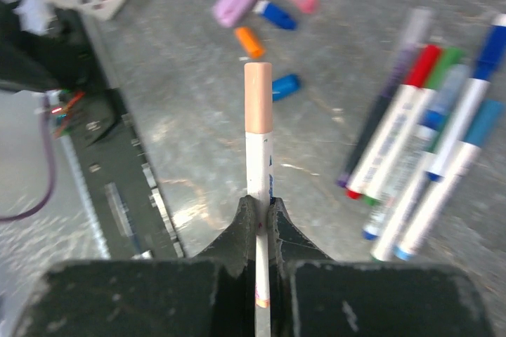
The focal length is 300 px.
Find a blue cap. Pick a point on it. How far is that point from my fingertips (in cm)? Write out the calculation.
Where the fingertips would meet: pixel (264, 203), depth ≈ 15.0 cm
Blue cap: pixel (489, 112), depth ≈ 19.4 cm
Ahead = object depth - fingertip depth = 19.4 - 15.0 = 4.4 cm
Right of the fingertips ≈ 14.5 cm
Down from the fingertips ≈ -5.3 cm
Distance = √(ahead² + right² + down²) = √(4.4² + 14.5² + (-5.3)²) = 16.1 cm
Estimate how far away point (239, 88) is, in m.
0.291
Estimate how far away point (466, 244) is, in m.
0.209
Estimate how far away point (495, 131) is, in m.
0.200
